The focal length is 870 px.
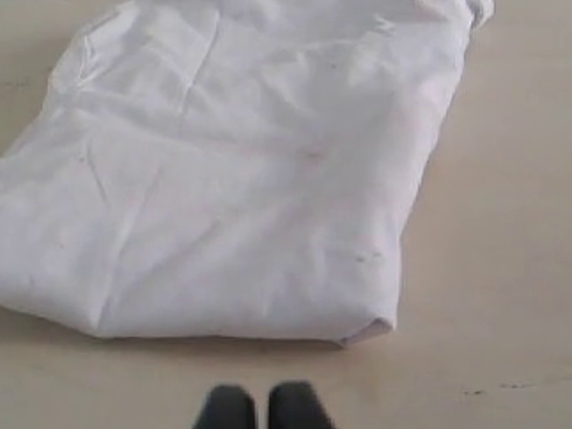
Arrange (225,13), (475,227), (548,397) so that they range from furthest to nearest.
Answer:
(225,13)
(475,227)
(548,397)

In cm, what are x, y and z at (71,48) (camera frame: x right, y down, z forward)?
(-13.6, -10.5, 55.1)

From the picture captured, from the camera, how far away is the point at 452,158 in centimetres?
47.1

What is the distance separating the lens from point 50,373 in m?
0.365

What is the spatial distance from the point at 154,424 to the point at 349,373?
0.263ft

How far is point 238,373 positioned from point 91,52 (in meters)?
0.269

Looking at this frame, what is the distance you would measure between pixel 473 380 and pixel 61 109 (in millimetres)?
271

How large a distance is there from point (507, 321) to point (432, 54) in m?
0.177

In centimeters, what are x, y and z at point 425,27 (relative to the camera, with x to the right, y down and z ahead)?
(8.1, -10.9, 50.9)

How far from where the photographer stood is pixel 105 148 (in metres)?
0.438

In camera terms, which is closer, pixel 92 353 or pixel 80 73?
pixel 92 353

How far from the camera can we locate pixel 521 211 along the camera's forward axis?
1.417ft

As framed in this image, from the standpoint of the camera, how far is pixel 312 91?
18.58 inches

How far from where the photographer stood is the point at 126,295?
1.216 ft

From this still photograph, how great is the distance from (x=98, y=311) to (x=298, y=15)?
0.884 ft

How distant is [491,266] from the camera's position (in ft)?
1.313

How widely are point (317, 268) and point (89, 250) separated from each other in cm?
10.4

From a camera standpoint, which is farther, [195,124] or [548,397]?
[195,124]

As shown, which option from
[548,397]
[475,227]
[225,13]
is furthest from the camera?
[225,13]

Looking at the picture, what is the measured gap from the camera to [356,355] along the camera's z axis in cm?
36.1

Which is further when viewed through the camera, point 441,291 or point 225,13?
point 225,13

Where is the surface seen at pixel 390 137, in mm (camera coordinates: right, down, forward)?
(49, -36, 410)

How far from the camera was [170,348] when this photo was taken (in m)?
0.373
